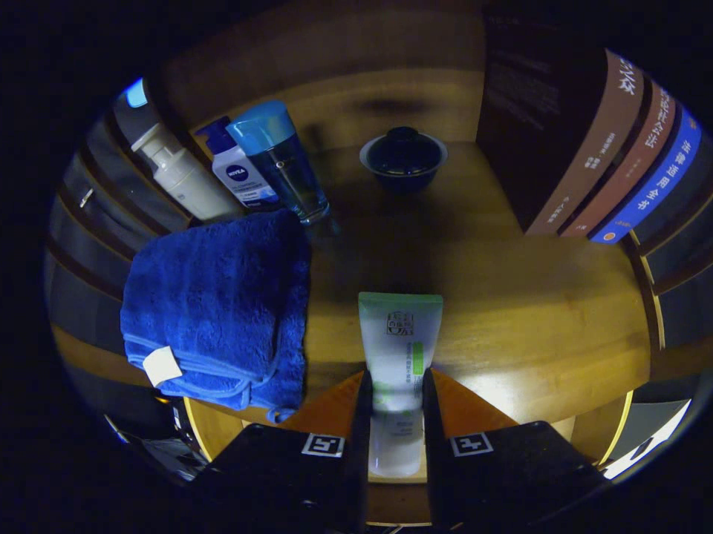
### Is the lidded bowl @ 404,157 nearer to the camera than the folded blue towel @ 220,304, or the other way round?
the folded blue towel

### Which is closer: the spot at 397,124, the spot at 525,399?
the spot at 525,399

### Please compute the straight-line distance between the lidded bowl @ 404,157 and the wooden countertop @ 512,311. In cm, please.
16.3 cm

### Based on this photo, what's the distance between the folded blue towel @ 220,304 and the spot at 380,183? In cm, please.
17.5 cm

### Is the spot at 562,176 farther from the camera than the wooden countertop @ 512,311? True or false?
false

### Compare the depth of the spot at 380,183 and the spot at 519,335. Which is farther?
the spot at 380,183

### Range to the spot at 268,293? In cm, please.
14.8 cm

